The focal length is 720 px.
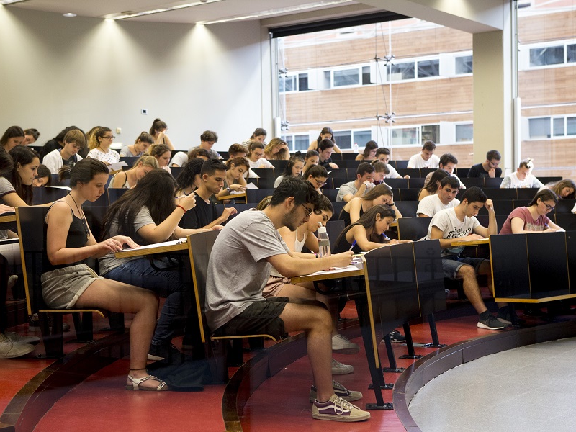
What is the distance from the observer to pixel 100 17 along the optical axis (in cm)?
986

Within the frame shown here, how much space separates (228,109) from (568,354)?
31.4 feet

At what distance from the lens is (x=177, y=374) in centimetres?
293

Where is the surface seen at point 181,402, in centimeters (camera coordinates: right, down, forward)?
(-40, 70, 272)

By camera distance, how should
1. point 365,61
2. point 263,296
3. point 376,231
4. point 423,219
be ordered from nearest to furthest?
1. point 263,296
2. point 376,231
3. point 423,219
4. point 365,61

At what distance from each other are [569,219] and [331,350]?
3.99 m

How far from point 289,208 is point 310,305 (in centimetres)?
41

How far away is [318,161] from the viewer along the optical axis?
888 cm

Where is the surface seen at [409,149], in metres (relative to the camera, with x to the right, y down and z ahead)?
(2.20, -1.21, 13.18)

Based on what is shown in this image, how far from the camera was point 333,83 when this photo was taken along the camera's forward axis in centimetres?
1386

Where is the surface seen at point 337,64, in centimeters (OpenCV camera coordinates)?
(93, -285, 1367)

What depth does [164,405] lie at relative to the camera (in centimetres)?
266

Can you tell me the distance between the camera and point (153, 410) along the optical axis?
259 centimetres

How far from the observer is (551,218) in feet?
20.4

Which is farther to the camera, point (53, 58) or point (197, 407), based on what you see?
point (53, 58)

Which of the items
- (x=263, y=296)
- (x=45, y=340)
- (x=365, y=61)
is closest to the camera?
(x=45, y=340)

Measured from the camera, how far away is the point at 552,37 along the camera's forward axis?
35.7ft

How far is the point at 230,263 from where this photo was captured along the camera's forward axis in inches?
116

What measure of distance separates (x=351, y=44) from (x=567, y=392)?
10375 millimetres

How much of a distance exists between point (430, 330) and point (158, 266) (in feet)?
5.50

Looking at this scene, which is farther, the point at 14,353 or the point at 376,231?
the point at 376,231

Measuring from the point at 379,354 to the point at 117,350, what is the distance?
1101mm

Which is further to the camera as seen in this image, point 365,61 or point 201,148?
point 365,61
